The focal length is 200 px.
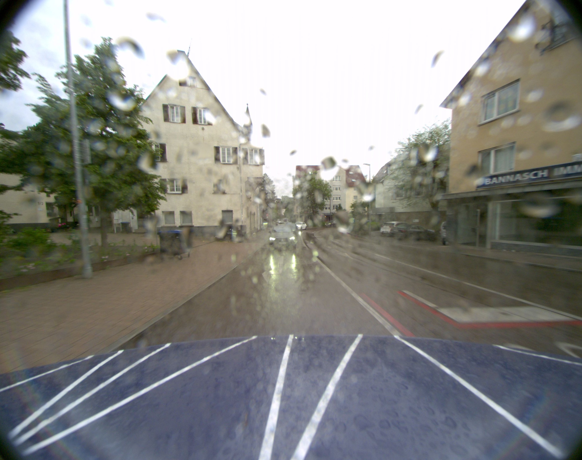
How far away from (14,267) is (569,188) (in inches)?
729

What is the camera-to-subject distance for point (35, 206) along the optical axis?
15.3 metres

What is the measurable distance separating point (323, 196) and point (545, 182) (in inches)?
1825

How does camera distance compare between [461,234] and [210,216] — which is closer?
[461,234]

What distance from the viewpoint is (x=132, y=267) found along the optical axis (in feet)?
25.9

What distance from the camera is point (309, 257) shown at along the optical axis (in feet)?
35.0

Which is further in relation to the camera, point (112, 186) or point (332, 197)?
point (332, 197)

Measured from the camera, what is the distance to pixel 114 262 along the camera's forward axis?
7.34 meters

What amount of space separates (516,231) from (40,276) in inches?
875

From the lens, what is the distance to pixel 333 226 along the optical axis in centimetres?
4857

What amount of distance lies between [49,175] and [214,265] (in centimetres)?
594

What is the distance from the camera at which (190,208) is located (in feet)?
58.2

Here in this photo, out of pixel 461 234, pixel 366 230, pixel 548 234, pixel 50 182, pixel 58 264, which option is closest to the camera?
pixel 58 264

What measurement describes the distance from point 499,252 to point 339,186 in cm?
4955

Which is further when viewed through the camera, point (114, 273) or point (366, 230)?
point (366, 230)

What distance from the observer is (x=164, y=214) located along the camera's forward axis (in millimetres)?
17581

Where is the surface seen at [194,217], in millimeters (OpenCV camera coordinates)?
(-8515, -1276, 17838)

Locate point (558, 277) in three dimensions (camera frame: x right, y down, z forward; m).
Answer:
(8.00, 1.35, 6.14)

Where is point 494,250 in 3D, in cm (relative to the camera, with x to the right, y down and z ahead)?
(1018, 91, 1029)

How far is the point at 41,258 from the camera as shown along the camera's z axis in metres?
6.71

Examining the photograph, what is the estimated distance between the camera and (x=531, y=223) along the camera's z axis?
1240cm

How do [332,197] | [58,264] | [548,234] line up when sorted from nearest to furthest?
[58,264], [548,234], [332,197]

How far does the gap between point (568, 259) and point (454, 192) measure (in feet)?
17.7
